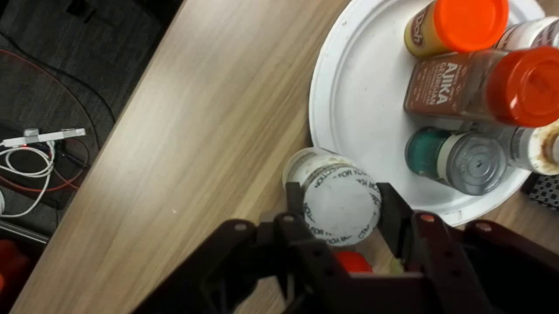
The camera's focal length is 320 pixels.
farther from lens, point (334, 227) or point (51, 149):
Point (51, 149).
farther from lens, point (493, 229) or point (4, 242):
Point (4, 242).
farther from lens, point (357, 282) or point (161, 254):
Point (161, 254).
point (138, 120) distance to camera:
25.3cm.
